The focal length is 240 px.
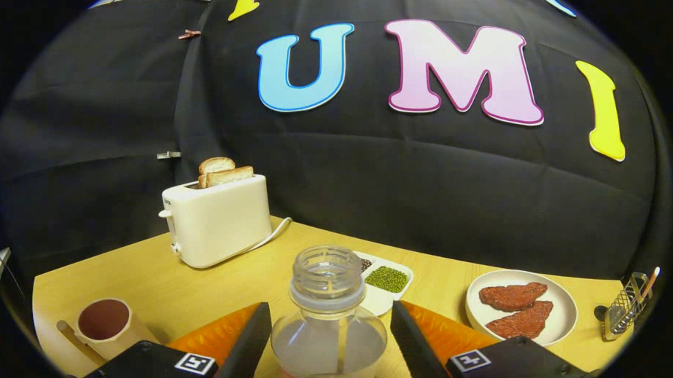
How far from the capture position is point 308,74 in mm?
572

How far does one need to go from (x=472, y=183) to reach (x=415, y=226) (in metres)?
0.169

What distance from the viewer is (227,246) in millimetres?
420

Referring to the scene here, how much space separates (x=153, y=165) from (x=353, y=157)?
3.004ft

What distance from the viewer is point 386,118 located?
0.505 m

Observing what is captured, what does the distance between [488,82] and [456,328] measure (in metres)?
0.525

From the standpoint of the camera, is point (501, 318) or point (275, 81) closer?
point (501, 318)

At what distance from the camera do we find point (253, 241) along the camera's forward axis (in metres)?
0.476

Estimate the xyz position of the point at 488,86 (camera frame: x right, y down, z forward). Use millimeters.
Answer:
(320, -261, 389)

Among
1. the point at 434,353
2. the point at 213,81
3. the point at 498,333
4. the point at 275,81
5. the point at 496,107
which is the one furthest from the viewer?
the point at 213,81

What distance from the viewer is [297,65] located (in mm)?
582

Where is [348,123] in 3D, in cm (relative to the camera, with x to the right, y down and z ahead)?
(2.9, -17.9, 54.8)

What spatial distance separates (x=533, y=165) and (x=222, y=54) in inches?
43.03

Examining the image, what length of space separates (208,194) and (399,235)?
42.4cm

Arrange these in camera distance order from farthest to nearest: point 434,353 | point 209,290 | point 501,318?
1. point 209,290
2. point 501,318
3. point 434,353

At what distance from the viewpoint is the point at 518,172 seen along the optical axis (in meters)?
0.393

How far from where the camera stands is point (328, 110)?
1.855 ft

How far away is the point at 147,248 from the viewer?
1.424ft

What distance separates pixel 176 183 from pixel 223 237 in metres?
0.839

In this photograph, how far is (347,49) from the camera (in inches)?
20.10

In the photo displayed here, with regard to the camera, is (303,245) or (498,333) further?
(303,245)

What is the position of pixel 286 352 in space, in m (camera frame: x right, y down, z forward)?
(-0.028, 0.104, 0.102)

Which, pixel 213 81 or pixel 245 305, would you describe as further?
pixel 213 81
